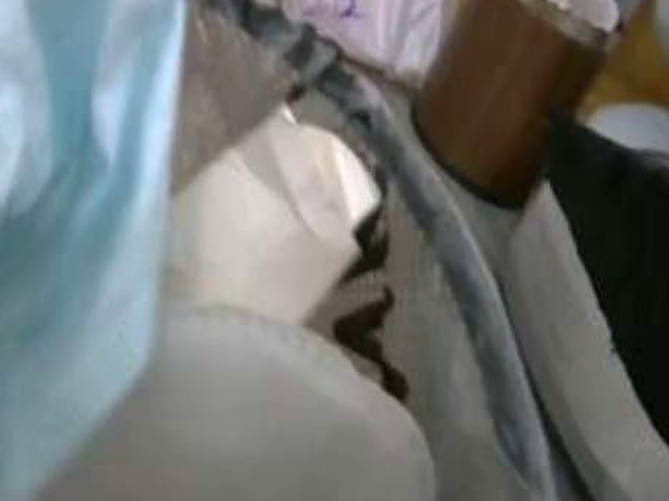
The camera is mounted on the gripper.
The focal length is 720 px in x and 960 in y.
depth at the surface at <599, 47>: 43.7 inches
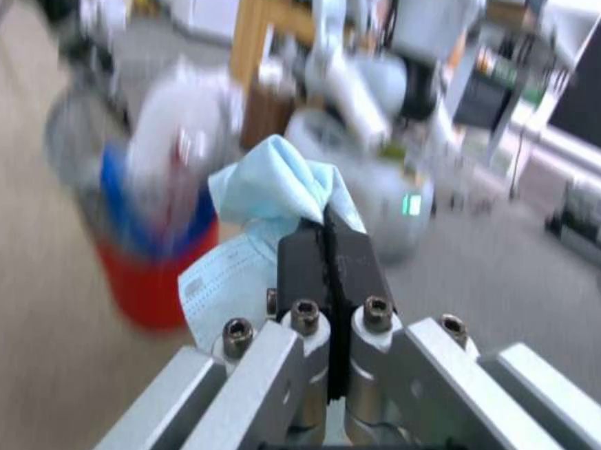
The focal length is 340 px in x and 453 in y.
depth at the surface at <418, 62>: 42.9 inches
